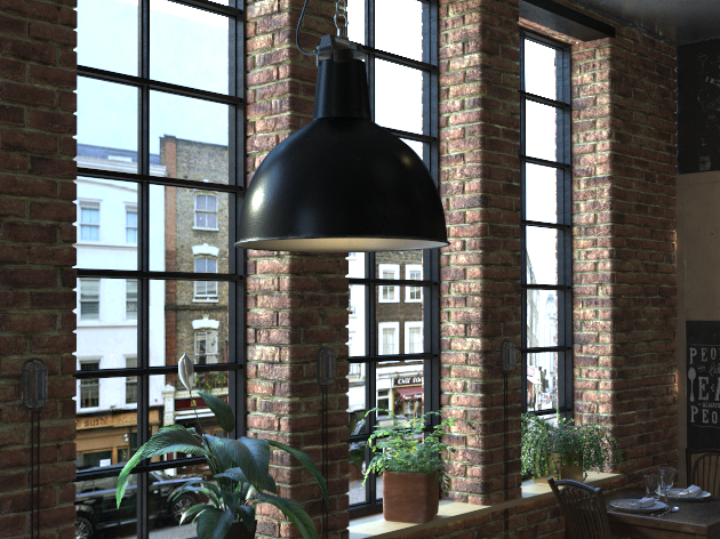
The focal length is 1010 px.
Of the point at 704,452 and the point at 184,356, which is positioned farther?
the point at 704,452

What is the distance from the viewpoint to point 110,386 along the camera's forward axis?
3.45m

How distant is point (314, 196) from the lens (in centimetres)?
224

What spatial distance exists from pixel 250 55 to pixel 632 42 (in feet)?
9.04

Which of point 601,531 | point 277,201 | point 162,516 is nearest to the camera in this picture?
point 277,201

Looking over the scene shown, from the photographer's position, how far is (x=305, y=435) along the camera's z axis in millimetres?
3731

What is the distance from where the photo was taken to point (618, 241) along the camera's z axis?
5.57 meters

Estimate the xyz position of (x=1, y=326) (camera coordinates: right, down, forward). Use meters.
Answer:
(-1.02, 0.16, 2.85)

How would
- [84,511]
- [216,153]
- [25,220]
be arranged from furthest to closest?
[216,153] → [84,511] → [25,220]

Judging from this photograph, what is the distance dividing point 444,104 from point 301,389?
1.74 m

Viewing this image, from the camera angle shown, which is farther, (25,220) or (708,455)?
(708,455)

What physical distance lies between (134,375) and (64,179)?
2.59ft

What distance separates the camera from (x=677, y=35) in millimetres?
5995

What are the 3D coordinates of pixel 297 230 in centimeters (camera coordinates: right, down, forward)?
(-14, -9, 223)

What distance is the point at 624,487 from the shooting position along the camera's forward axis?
556 cm

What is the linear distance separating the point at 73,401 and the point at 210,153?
47.1 inches

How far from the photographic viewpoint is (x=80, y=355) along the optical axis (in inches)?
132

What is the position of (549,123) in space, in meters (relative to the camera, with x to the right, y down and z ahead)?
(1.04, -0.81, 5.62)

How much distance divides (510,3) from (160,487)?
9.16ft

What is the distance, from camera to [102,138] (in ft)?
11.4

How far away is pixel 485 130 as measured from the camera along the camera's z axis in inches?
183

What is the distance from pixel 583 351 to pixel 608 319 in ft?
0.76

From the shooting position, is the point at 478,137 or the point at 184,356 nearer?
the point at 184,356
